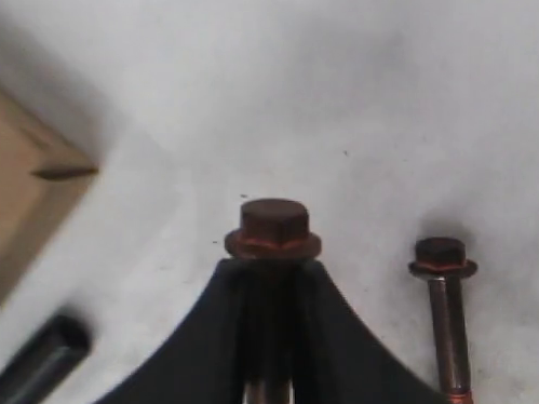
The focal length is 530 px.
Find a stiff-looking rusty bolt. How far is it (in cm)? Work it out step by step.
Location: (441, 264)
Edge pixels: (440, 386), (444, 238)
Size in pixels = √((444 - 440)² + (386 - 238)²) = 148 px
Real size ≈ 4.9 cm
Depth = focal length × real size / size in pixels = 530 × 4.9 / 148 = 17.5 cm
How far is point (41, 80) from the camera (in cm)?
18.9
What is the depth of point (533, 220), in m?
0.173
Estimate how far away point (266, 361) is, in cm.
10.5
